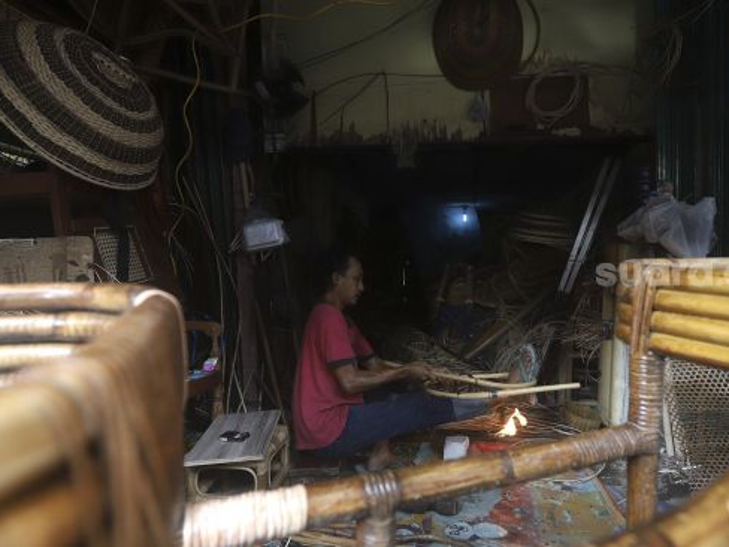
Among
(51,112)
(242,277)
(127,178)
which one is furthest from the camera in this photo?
(242,277)

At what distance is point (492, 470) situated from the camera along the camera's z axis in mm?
938

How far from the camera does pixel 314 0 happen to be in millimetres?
4829

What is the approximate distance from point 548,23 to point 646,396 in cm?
469

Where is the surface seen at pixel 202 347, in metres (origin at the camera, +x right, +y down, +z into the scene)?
(-1.14, 0.52, 3.23)

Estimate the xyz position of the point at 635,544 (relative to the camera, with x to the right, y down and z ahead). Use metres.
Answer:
(0.37, 0.37, 0.65)

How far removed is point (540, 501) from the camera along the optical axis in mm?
2891

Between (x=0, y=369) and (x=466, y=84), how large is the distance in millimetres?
4857

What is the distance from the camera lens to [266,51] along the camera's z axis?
4819 mm

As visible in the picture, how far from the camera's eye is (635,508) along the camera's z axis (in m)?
1.20

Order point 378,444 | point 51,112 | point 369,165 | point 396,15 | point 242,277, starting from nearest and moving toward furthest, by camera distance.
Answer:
point 51,112, point 378,444, point 242,277, point 396,15, point 369,165

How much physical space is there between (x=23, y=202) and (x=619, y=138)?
16.5ft

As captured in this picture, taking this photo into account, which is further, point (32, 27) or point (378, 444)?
point (378, 444)

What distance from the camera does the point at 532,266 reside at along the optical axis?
563 cm

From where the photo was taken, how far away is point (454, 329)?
584cm

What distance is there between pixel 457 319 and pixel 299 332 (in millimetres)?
2101

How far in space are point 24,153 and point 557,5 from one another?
496 cm

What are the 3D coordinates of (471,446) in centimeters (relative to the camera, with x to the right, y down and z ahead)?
(82, 133, 360)

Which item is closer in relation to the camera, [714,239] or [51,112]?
[51,112]

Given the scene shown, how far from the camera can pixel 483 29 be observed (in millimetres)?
4713

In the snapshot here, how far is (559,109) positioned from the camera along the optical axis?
470 cm

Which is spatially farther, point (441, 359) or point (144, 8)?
point (441, 359)

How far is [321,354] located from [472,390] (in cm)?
136
